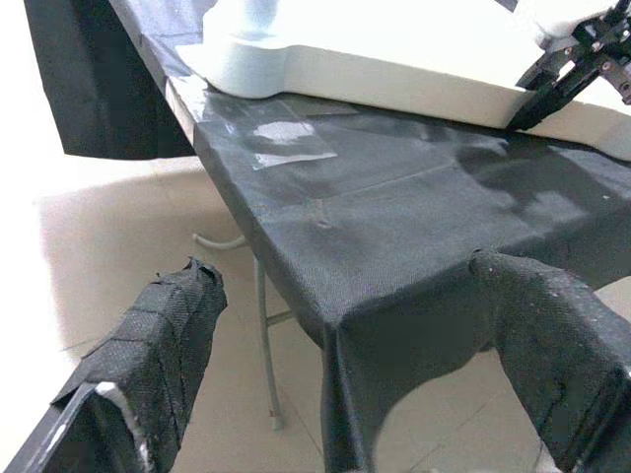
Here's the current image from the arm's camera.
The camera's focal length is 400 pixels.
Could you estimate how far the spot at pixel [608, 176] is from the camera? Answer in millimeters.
Somewhere near 332 millimeters.
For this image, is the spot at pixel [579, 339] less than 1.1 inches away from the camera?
No
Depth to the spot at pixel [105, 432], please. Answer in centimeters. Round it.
It's about 6 centimeters away.
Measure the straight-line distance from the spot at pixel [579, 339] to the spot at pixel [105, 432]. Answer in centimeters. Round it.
Around 8 centimeters.
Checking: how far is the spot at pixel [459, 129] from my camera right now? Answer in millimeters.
Estimated at 310 millimeters.
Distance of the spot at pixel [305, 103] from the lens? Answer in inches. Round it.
I'd say 12 inches.
